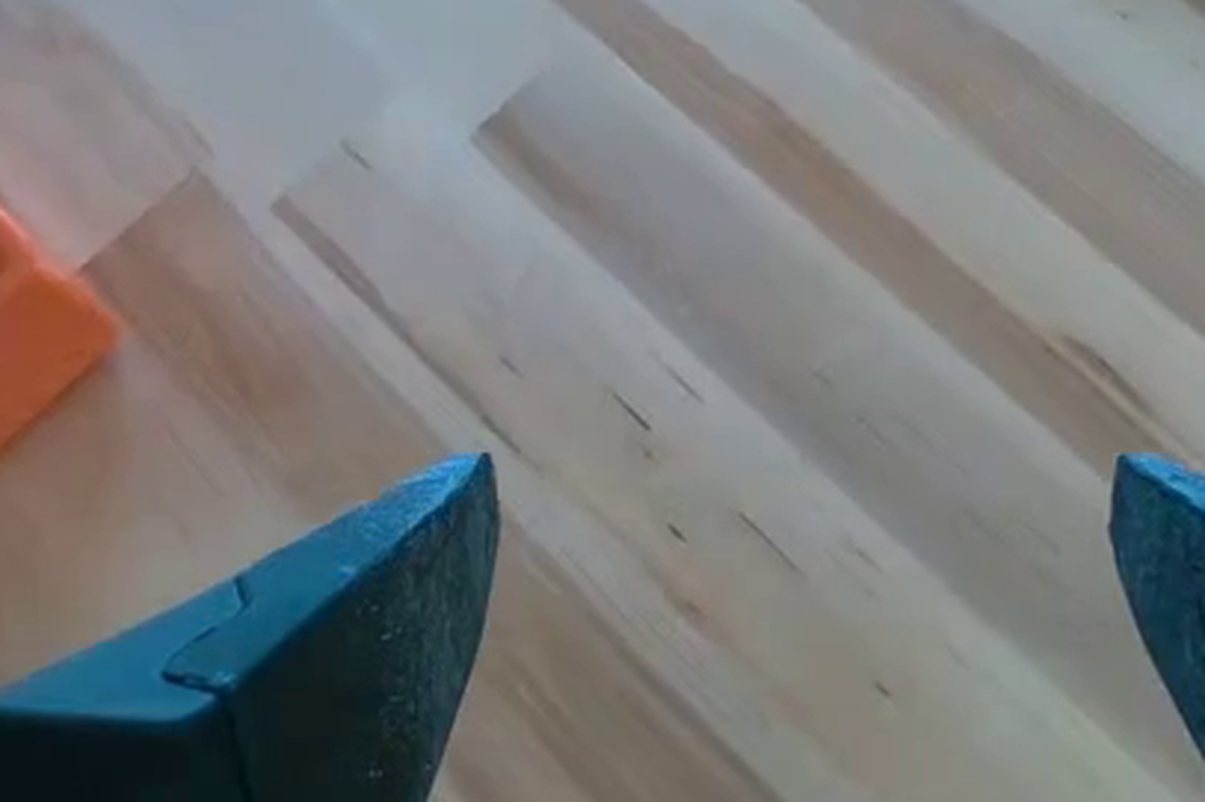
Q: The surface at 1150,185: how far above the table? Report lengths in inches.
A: 0.0
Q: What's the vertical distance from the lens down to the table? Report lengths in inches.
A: 8.9
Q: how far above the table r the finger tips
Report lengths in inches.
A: 4.6
